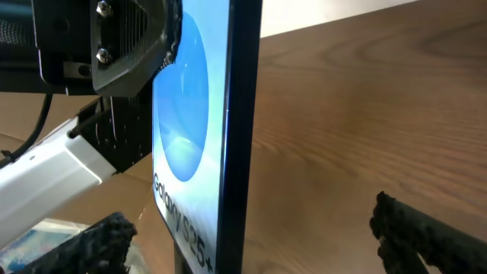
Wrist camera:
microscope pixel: No microscope visible.
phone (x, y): (191, 129)
